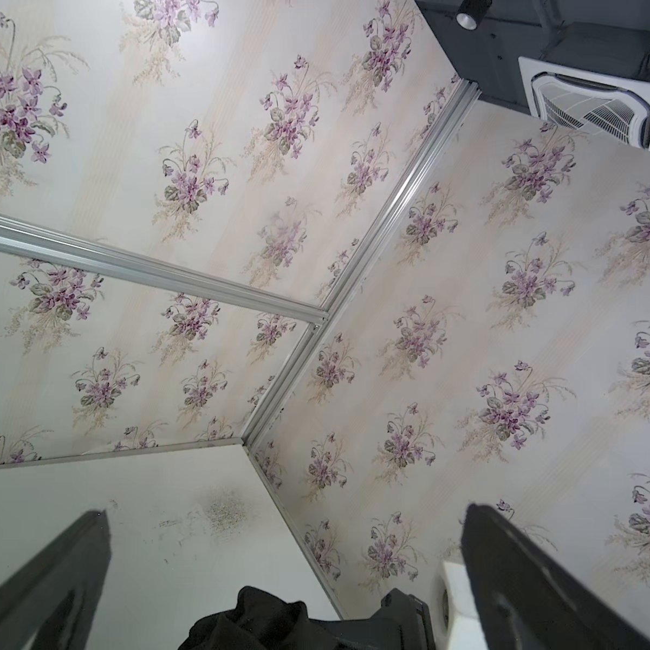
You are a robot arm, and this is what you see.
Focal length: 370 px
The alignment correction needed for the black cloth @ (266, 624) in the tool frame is 1.2 centimetres left and 15.3 centimetres down.
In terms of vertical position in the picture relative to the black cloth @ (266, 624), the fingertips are further up.
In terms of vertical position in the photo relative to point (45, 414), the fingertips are further down.
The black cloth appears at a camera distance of 21.0 centimetres.
